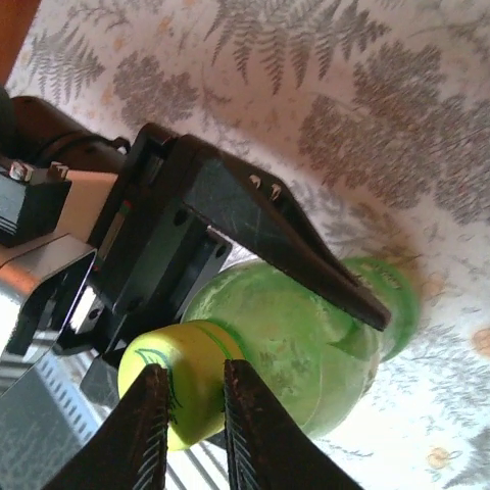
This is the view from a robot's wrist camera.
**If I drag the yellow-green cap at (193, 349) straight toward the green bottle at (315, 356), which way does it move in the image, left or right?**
Right

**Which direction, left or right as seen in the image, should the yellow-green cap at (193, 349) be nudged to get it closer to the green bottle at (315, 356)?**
Right

